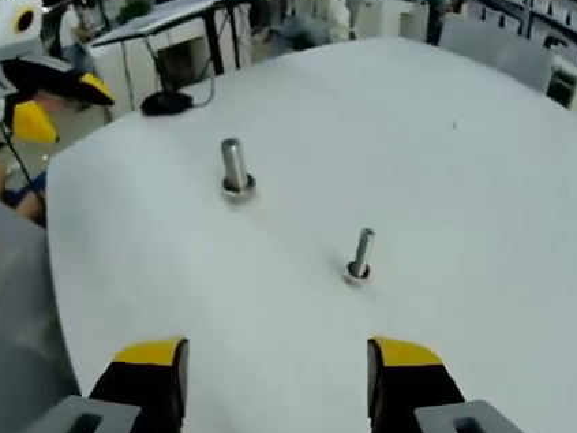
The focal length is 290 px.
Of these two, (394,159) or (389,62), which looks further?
(389,62)

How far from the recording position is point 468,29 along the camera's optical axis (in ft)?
2.263

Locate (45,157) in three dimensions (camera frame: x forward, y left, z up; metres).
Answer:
(2.064, 2.371, 0.580)

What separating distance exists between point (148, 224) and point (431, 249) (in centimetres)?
29.1

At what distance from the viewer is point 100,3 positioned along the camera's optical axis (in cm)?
257.2

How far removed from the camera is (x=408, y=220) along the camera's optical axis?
10.82 inches

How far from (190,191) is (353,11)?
291.0 cm

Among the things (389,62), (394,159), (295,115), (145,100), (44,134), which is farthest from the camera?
(389,62)

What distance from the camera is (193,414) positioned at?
6.32 inches

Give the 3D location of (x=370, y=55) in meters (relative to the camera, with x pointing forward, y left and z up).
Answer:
(0.680, -0.230, 0.435)

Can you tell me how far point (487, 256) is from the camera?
9.32 inches

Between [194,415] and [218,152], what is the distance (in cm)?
31.4

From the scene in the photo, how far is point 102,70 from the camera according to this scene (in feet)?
4.959

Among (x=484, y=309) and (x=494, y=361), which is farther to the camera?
(x=484, y=309)

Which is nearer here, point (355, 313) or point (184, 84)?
point (355, 313)

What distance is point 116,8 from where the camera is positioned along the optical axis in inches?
107.60

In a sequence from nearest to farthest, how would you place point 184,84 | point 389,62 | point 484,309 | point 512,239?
point 484,309 < point 512,239 < point 389,62 < point 184,84

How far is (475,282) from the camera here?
0.720 ft

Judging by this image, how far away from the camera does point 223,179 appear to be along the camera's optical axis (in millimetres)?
334

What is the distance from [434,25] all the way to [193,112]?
3.601m

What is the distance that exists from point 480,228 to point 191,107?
49.5 cm

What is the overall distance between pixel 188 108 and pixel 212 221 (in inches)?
12.00

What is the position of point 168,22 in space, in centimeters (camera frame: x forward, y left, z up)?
(45.9, 23.8, 39.9)
